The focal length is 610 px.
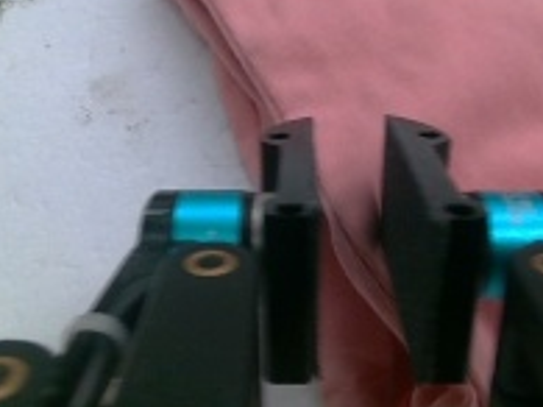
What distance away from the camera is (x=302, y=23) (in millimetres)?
145

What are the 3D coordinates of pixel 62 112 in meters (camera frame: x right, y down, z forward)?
(-0.057, -0.025, 0.166)

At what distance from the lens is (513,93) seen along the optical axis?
0.14 metres

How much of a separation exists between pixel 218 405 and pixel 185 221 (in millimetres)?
34

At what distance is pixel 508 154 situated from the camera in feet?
0.42

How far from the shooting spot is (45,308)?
0.450ft

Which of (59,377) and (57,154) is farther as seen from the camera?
(57,154)

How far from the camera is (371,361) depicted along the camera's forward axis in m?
0.11

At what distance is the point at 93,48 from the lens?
178 millimetres

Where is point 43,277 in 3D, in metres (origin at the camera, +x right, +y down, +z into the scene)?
(-0.052, 0.017, 0.141)

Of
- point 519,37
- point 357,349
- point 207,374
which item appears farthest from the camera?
point 519,37

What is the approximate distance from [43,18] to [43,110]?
0.124 feet

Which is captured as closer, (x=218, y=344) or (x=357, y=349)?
(x=218, y=344)

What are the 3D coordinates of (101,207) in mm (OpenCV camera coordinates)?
(-41, 1, 150)

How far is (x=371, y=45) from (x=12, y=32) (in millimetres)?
110

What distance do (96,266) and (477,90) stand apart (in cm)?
9.6

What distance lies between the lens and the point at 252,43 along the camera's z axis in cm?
13.9

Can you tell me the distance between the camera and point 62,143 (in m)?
0.16

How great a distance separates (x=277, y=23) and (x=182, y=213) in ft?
0.25

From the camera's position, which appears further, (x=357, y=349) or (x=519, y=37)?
(x=519, y=37)

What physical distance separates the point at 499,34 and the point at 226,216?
0.10 metres

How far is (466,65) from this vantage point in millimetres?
139

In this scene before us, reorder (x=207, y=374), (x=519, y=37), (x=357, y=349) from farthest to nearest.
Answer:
(x=519, y=37), (x=357, y=349), (x=207, y=374)
